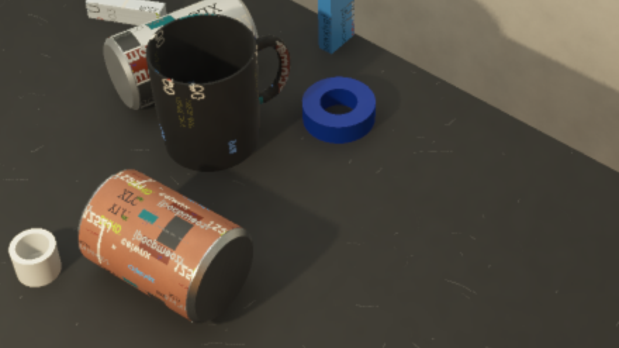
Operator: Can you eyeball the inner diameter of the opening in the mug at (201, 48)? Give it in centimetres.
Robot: ~8 cm
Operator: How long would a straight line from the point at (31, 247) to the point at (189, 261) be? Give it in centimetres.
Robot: ~15 cm
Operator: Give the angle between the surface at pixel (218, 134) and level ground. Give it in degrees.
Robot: ~88 deg
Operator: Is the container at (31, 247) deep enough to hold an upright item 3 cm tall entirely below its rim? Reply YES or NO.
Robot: NO
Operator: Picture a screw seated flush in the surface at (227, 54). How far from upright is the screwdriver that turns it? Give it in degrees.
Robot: ~89 deg
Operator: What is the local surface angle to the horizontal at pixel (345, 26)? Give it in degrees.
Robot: ~90 deg
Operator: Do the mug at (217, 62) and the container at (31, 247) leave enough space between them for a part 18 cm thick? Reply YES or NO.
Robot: NO
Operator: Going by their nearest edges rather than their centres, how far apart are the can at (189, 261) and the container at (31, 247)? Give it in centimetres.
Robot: ~2 cm
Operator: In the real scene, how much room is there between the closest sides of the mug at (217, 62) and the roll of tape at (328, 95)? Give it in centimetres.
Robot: ~2 cm
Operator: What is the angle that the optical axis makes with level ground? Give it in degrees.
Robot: ~47 deg
